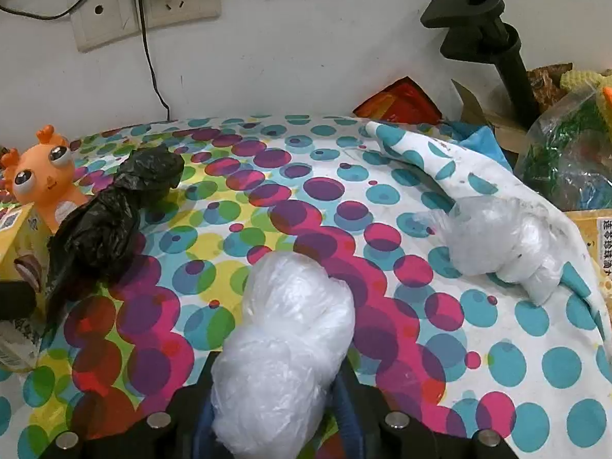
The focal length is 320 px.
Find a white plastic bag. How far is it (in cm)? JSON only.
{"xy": [275, 369], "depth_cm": 8.7}
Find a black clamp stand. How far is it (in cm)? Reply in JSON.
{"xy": [490, 44], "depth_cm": 16.3}
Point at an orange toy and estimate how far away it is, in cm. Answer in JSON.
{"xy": [42, 174], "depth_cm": 16.0}
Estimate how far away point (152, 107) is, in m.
0.305
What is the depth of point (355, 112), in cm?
29.5
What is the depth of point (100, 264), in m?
0.151
